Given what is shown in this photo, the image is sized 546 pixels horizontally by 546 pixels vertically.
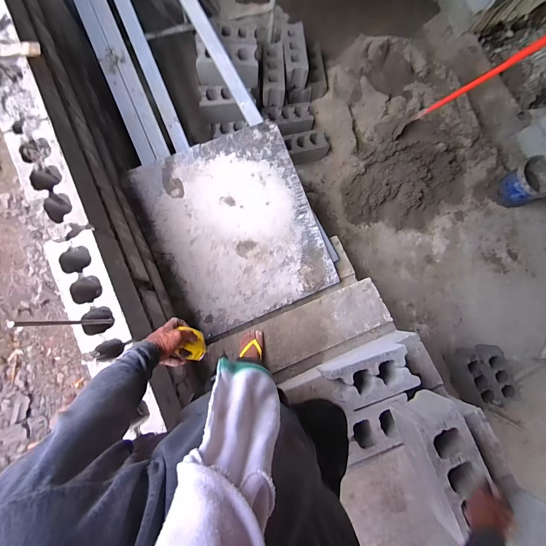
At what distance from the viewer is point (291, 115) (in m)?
2.54

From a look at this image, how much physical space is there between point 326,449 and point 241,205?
50.81 inches

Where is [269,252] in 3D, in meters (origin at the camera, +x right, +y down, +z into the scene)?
(-0.017, -0.119, 1.755)

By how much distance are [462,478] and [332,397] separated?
509 millimetres

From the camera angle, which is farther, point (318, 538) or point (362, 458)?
point (362, 458)

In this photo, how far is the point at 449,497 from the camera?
934 mm

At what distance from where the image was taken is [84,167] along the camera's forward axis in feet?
3.96

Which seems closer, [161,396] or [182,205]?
[161,396]

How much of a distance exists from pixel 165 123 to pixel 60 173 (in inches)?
33.85

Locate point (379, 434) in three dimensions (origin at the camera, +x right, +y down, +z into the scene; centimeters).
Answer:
(40.6, 61.2, 113.5)

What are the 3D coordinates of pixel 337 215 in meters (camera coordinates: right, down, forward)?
(0.565, -0.506, 2.624)

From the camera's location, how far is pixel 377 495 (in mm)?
1111

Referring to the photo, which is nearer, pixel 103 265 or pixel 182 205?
pixel 103 265

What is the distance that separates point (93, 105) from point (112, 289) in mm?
1750

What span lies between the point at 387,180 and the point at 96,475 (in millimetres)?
2831

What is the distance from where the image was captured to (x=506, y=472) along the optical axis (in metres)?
1.17

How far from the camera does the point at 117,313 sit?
0.94 metres

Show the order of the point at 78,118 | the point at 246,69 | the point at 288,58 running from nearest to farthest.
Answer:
the point at 78,118 < the point at 246,69 < the point at 288,58

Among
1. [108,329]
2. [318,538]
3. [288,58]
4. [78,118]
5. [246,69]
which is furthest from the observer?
[288,58]

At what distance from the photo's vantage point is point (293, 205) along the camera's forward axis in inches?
69.32

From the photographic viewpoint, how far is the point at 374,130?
8.460 ft

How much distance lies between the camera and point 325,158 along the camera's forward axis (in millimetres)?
2659

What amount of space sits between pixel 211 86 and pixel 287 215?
1.29m
